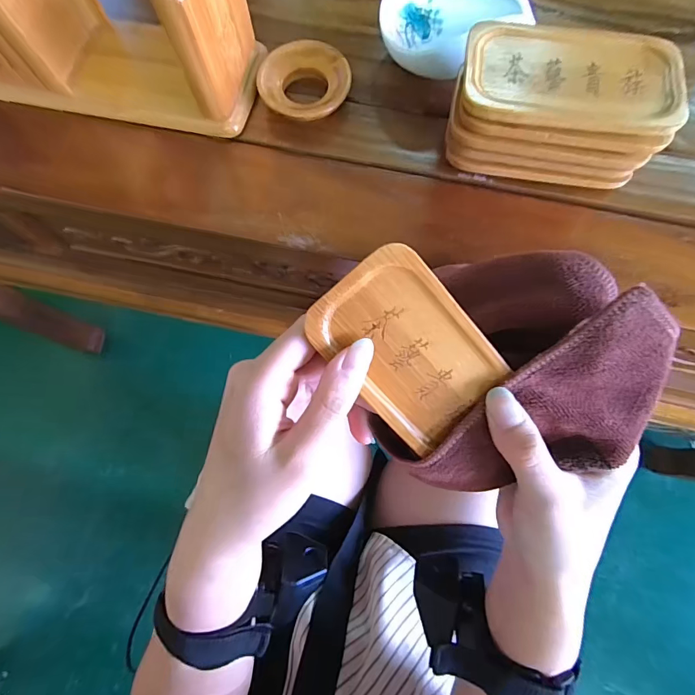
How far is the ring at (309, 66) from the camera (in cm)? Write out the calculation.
Edge pixels: (255, 80), (351, 80)
Actual span ≈ 6.2 cm
Span in pixels = 351 - 255 = 96 px
Focal length ≈ 410 px
Depth = focal length * actual span / span in pixels = 410 * 6.2 / 96 = 26.5 cm
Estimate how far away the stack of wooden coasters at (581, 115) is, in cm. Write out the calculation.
Edge pixels: (450, 104), (688, 104)
Actual span ≈ 13.3 cm
Span in pixels = 688 - 450 = 238 px
Depth = focal length * actual span / span in pixels = 410 * 13.3 / 238 = 22.9 cm
